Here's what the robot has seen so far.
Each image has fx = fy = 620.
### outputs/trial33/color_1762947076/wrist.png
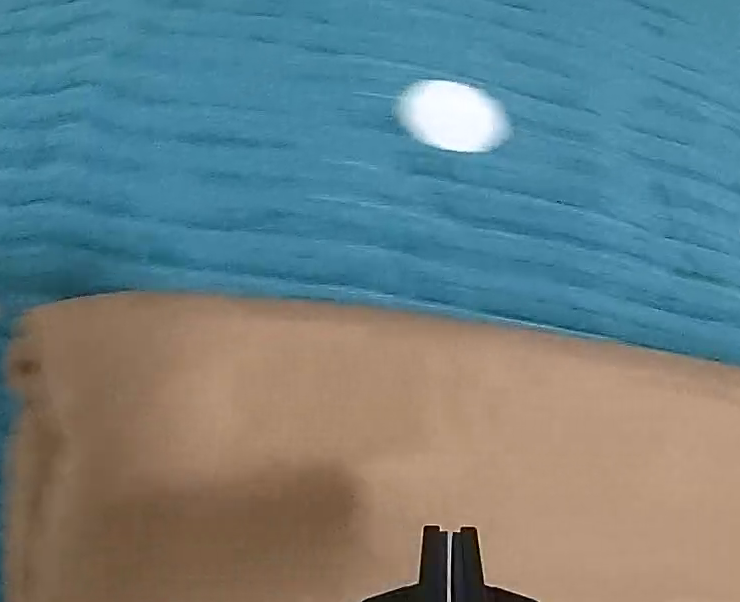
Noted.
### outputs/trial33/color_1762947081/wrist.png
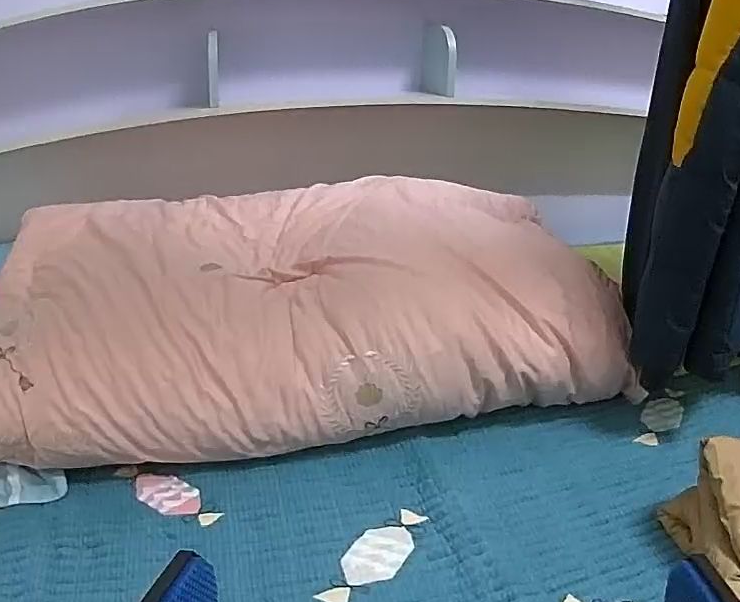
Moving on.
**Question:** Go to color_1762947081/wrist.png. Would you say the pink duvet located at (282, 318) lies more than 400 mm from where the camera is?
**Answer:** Yep

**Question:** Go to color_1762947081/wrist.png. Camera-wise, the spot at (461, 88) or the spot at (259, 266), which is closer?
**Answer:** spot at (259, 266)

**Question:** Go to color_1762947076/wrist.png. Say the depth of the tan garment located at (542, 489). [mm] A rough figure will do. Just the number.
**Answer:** 184

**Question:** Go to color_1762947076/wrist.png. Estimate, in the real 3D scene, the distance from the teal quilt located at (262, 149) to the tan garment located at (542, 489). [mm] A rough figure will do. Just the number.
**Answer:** 173

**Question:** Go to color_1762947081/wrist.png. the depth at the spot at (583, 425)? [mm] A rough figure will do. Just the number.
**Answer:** 865

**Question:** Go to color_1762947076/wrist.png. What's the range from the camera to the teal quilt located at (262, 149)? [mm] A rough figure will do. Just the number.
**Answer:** 249

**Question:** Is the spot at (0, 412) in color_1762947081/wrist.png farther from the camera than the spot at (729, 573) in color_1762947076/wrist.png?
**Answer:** Yep

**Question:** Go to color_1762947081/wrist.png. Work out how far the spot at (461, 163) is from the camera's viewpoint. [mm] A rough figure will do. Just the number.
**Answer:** 1363

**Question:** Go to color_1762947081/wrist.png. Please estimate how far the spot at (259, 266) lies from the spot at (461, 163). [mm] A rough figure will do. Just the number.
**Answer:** 653

